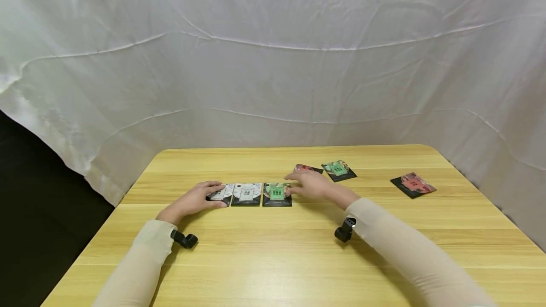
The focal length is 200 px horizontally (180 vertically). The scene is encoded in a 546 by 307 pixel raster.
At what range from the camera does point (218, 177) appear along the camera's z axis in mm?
659

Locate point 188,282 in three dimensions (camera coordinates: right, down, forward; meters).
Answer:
(-0.168, 0.285, 0.408)

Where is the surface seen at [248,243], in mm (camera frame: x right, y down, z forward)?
(-54, 230, 471)

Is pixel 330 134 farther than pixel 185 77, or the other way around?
pixel 330 134

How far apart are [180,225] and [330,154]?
522mm

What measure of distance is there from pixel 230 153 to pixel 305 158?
0.27 metres

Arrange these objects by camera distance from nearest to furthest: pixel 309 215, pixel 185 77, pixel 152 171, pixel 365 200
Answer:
pixel 365 200 → pixel 309 215 → pixel 185 77 → pixel 152 171

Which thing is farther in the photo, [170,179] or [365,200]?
[170,179]

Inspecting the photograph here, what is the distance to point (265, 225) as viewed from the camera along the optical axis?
50.8 centimetres

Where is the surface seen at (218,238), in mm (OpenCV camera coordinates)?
(-128, 225, 487)

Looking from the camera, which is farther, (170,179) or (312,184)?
(170,179)

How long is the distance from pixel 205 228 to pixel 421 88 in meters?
0.74

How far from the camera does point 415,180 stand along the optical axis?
1.977 ft

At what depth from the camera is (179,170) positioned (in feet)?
2.25

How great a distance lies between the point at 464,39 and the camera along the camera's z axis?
0.50m

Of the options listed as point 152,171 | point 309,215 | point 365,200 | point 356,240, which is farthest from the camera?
point 152,171

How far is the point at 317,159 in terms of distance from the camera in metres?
0.70

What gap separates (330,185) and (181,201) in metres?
0.35

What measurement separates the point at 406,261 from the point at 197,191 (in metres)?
0.46

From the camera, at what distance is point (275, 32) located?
1.701ft

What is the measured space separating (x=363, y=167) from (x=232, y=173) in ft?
1.40

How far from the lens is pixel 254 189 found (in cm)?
60.1

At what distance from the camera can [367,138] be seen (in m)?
0.74
